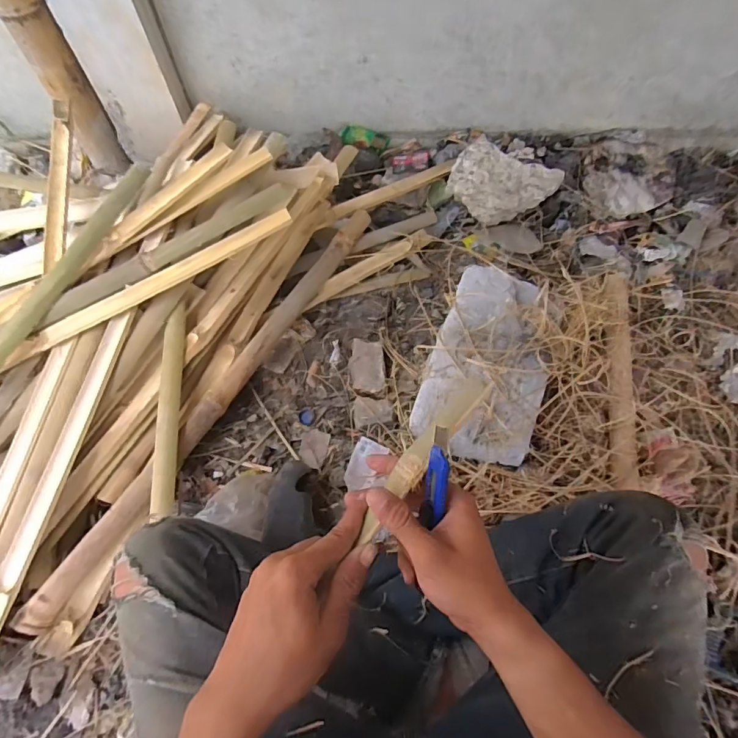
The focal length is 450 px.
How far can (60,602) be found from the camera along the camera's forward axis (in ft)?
2.137

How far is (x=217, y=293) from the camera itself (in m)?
0.820

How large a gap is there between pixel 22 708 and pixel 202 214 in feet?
2.670

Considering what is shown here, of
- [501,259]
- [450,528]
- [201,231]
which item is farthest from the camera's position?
[501,259]

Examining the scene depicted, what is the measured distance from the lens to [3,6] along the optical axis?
0.800m

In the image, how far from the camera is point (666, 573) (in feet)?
1.505

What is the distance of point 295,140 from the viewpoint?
110.8 centimetres

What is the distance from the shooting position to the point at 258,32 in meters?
0.921

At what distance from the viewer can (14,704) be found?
639 mm

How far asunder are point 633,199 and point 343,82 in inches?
27.53

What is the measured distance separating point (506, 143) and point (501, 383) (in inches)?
25.99

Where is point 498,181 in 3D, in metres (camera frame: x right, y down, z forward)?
(0.284, -0.409, 0.981)

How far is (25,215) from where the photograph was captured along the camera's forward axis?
1.048m

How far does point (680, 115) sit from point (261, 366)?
1093 millimetres

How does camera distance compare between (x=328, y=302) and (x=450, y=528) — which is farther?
(x=328, y=302)

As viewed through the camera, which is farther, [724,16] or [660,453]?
[724,16]

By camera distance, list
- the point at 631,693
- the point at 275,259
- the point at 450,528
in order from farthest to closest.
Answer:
1. the point at 275,259
2. the point at 631,693
3. the point at 450,528

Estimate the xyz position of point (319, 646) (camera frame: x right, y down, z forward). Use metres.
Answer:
(-0.033, 0.185, 0.300)

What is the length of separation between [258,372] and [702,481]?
0.797m

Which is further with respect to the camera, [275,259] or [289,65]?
[289,65]

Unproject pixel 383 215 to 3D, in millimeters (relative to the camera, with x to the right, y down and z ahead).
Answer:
(34, -359, 1053)

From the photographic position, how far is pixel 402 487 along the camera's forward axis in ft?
1.173

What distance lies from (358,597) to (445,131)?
1.033m
